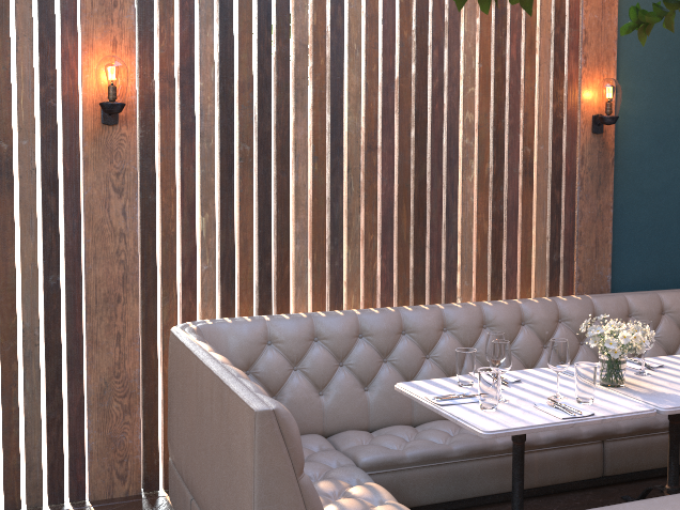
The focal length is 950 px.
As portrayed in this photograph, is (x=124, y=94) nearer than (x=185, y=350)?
No

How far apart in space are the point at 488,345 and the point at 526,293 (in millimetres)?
1492

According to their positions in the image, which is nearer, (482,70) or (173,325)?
(173,325)

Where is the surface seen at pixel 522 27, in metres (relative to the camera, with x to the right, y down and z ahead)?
(1.02, -1.28, 5.23)

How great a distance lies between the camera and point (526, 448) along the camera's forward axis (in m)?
4.56

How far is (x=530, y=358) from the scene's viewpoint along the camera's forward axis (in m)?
5.10

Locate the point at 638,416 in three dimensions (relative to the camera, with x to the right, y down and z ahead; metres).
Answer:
(1.17, 0.63, 3.65)

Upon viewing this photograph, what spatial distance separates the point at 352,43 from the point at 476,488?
7.54ft

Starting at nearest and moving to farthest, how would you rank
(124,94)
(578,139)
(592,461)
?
(124,94) → (592,461) → (578,139)

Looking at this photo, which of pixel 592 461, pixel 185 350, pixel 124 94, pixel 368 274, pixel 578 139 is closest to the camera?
pixel 185 350

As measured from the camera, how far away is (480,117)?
5.16 m

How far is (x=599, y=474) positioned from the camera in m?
4.70

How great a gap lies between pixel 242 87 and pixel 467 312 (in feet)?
5.46

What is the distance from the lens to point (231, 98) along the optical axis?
4.67 m

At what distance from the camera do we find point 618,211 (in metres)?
5.60

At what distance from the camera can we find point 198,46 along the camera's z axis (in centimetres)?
461

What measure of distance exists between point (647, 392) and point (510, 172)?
1.72 meters

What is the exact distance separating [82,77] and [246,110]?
78 cm

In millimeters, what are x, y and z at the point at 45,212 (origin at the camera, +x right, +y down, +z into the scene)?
(-1352, -198, 4427)

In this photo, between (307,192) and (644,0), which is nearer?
(307,192)

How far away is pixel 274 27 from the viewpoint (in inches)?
187

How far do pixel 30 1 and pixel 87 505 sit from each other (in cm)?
235

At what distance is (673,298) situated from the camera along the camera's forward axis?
18.1 ft
